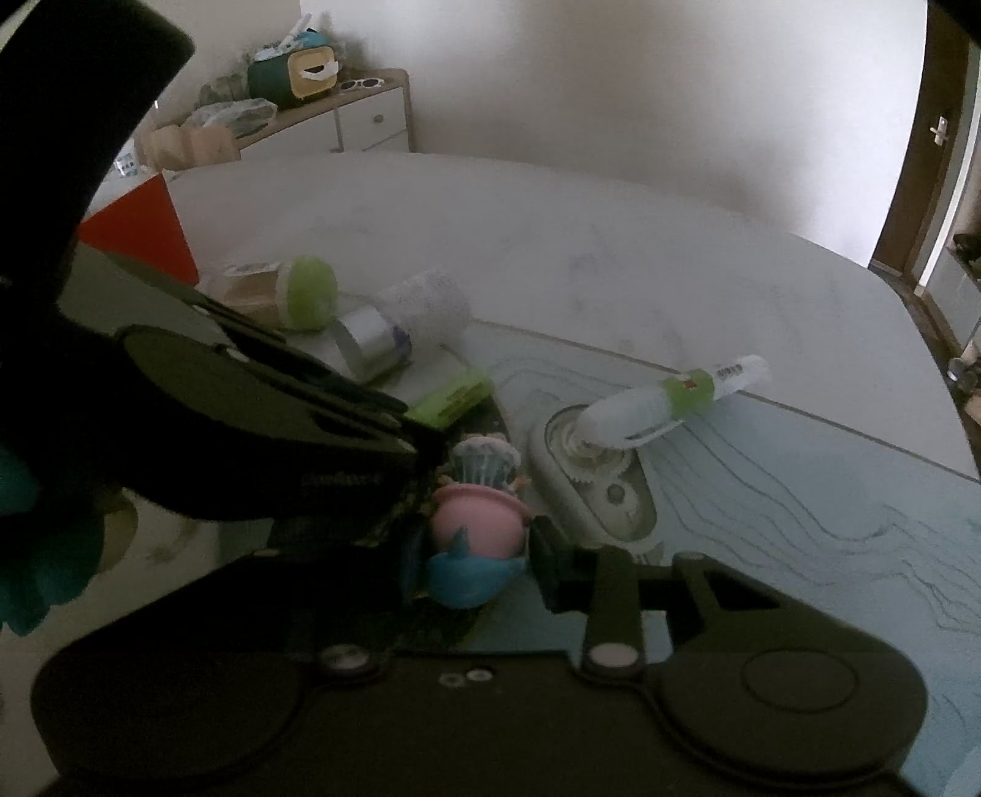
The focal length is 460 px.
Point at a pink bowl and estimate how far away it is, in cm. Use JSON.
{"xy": [495, 518], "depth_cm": 13.5}
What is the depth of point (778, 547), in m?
0.166
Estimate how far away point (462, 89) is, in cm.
95.2
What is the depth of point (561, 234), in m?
0.342
